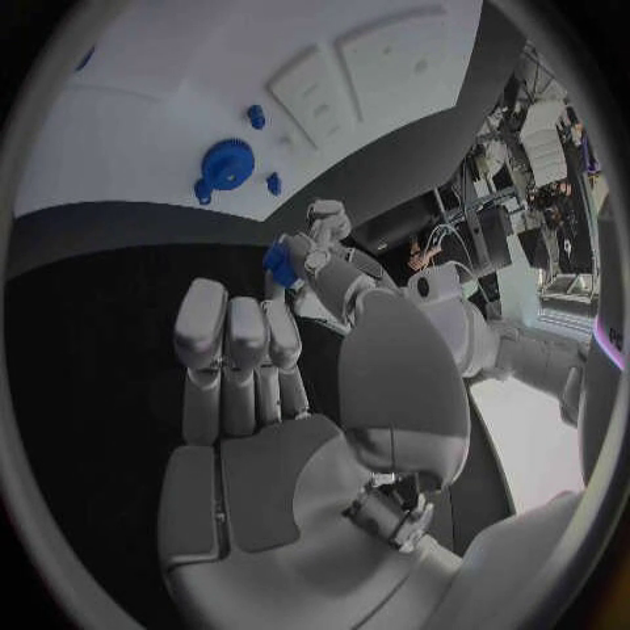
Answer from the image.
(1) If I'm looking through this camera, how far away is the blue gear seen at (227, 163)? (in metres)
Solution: around 0.151 metres
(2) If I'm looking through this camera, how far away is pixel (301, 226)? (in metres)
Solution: around 0.467 metres
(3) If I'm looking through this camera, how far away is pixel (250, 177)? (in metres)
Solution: around 0.210 metres
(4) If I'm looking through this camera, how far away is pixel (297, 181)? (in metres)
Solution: around 0.265 metres
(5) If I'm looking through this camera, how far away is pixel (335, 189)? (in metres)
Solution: around 0.343 metres
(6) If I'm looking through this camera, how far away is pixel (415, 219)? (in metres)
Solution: around 1.161 metres
